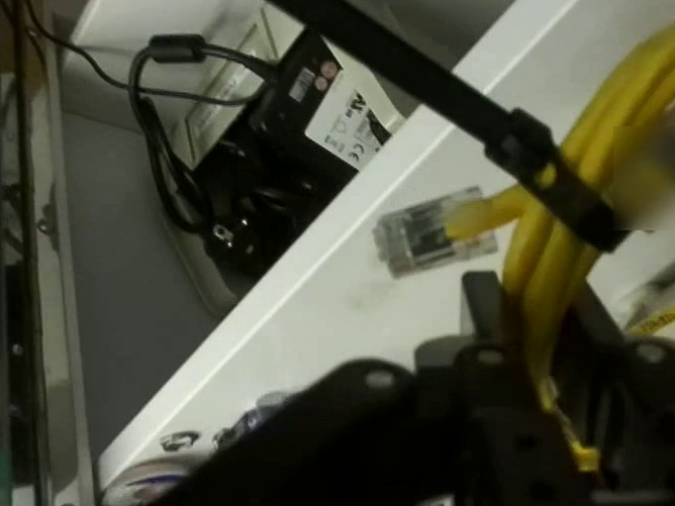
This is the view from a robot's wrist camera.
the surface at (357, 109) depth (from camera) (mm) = 496
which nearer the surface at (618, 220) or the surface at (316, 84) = surface at (618, 220)
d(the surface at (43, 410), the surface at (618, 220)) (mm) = 390
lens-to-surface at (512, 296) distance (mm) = 147
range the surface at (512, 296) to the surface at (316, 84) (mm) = 378
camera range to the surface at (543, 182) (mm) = 134
